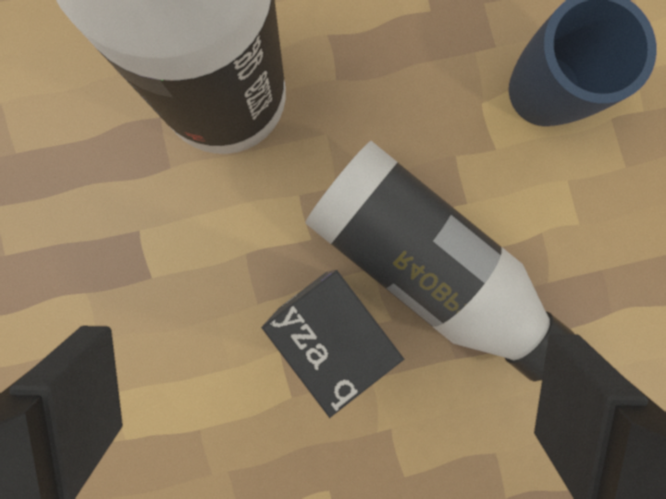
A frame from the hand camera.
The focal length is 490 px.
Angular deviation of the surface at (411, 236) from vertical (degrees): 84
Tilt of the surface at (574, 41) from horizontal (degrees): 83
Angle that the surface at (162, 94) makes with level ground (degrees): 90
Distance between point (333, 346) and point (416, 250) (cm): 6.8
